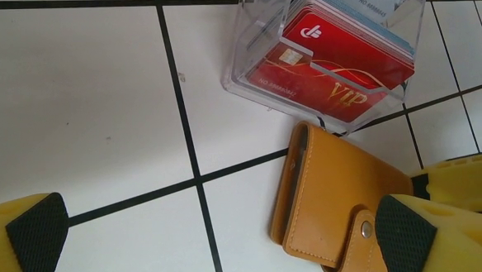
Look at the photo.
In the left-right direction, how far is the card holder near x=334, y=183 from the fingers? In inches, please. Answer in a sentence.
The horizontal offset in the image from the tool tip to the card holder near x=334, y=183 is 2.8 in right.
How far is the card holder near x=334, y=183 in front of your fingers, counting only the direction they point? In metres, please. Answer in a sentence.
Looking down the gripper's axis, the fingertips are behind the card holder near x=334, y=183 by 0.084 m.
